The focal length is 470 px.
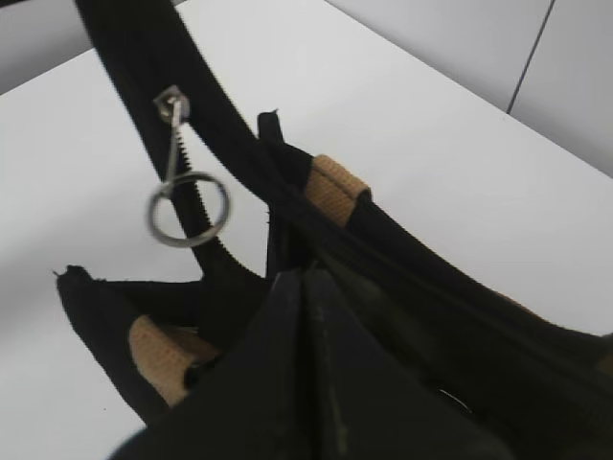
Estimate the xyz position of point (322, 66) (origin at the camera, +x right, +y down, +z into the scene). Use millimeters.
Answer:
(15, -157, 507)

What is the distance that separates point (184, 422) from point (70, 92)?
1.707ft

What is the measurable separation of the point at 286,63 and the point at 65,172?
0.822 ft

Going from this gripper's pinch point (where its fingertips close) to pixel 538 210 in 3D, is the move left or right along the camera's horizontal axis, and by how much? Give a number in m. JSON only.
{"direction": "right", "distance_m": 0.193}

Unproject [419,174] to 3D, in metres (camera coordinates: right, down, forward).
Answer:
(0.100, -0.034, 0.426)

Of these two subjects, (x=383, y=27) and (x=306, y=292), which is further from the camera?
(x=383, y=27)

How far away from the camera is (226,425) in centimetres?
6.1

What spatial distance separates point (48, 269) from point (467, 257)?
0.345 m

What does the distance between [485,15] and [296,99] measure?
0.641 ft

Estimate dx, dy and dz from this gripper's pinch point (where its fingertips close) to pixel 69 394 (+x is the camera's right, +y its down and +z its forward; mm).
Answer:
(-166, 102, 210)

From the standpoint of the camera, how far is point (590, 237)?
38.0cm

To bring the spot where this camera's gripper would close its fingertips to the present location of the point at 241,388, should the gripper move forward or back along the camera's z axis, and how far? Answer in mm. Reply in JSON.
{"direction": "back", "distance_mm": 51}

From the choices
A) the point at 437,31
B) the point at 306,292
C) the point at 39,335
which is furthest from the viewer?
the point at 437,31

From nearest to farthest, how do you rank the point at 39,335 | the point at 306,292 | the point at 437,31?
the point at 306,292 → the point at 39,335 → the point at 437,31

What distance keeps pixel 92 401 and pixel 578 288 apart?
0.362 meters

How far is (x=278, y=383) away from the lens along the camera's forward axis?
0.236 feet

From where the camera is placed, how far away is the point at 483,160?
0.425m

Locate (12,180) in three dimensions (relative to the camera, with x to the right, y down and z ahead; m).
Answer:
(-0.280, -0.030, 0.449)

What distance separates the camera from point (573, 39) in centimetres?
39.3

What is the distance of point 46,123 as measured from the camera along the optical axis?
48.4 cm

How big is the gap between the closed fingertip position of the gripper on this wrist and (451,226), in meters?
0.303

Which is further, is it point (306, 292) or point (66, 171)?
point (66, 171)

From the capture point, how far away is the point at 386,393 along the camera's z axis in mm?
69

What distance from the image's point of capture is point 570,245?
0.377m

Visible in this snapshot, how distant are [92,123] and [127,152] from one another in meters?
0.061

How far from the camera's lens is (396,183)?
424mm
